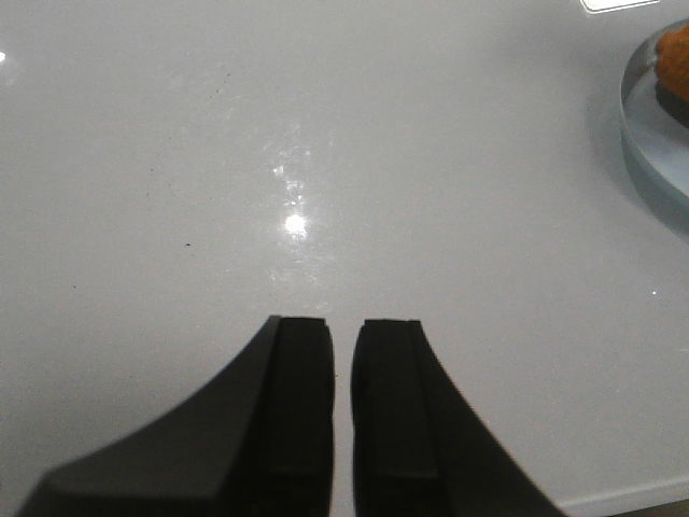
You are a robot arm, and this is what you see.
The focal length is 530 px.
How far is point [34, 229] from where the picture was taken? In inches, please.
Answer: 14 in or so.
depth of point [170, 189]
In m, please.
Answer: Somewhere near 0.37 m.
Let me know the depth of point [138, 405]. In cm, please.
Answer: It's about 30 cm away.
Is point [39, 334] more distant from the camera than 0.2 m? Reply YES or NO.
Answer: YES
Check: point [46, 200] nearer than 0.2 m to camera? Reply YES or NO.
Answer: NO
